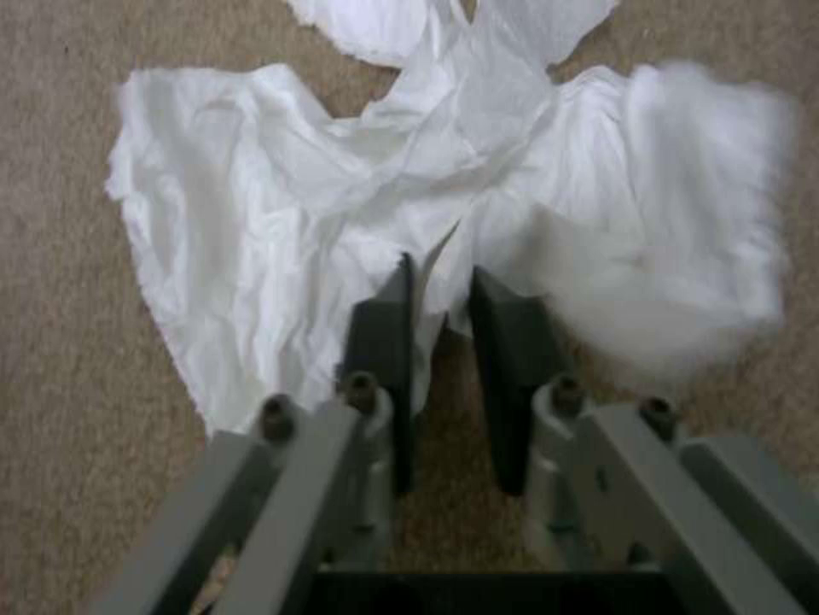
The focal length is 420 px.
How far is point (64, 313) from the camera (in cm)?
13.7
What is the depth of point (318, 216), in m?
0.129
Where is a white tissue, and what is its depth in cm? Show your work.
Pixel: (281, 231)
Edge pixels: (126, 230), (788, 164)
Apparent size = √((788 - 126)² + (230 - 164)²) = 665 px
Real size ≈ 21.1 cm
Depth = focal length · real size / apparent size = 420 · 21.1 / 665 = 13.3 cm
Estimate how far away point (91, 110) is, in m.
0.154
